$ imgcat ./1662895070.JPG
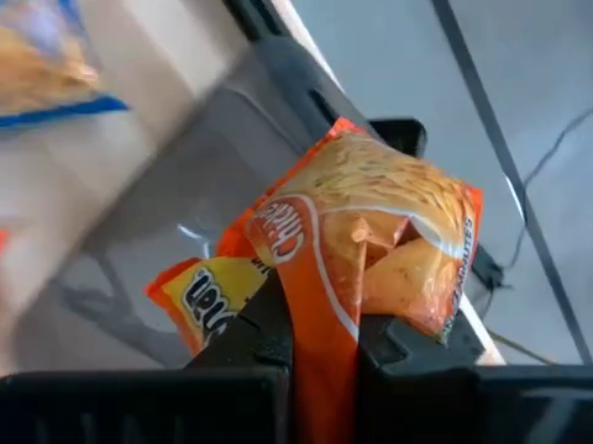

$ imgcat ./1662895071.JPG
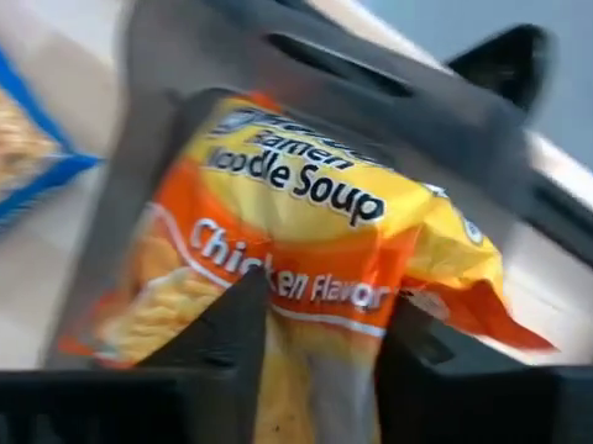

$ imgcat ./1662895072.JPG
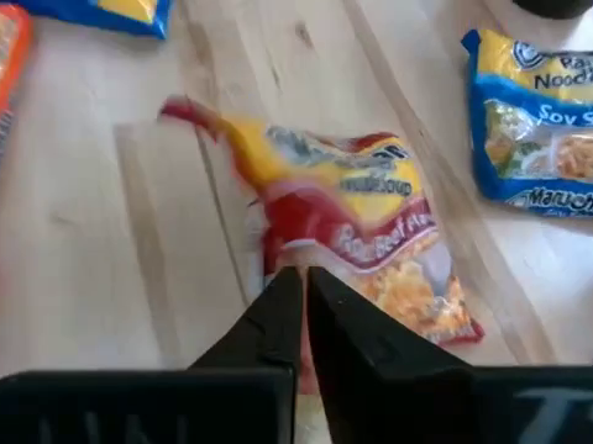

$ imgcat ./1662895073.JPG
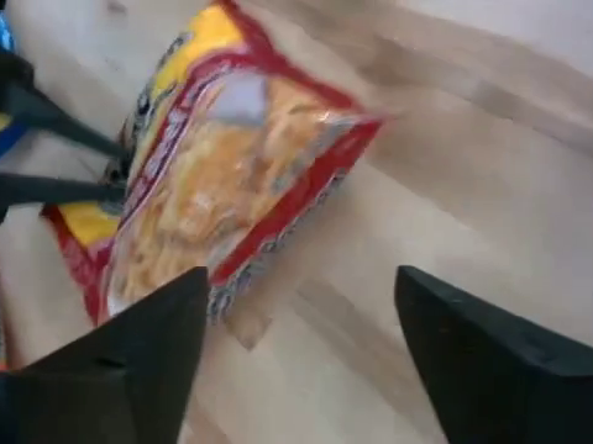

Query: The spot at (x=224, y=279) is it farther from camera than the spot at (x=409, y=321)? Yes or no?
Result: yes
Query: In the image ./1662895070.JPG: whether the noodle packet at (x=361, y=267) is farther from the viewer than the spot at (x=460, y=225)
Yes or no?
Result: no
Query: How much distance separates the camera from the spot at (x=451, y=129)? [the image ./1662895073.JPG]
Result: about 14.1 cm
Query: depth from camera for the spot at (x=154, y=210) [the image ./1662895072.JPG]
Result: about 20.3 cm
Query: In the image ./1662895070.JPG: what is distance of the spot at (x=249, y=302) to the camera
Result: about 8.1 cm
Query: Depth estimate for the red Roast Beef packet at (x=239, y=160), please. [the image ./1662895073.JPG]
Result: about 12.8 cm
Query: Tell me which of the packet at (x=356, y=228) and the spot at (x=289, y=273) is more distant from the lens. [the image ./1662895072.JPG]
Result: the packet at (x=356, y=228)
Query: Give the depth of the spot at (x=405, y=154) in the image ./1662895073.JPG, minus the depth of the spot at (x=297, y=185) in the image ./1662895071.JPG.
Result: 5.2 cm
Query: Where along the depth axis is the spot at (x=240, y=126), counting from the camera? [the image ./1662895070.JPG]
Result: about 26.8 cm
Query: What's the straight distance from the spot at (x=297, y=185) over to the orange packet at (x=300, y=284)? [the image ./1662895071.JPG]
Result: about 2.3 cm
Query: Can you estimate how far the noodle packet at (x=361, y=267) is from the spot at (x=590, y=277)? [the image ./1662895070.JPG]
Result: about 261.0 cm
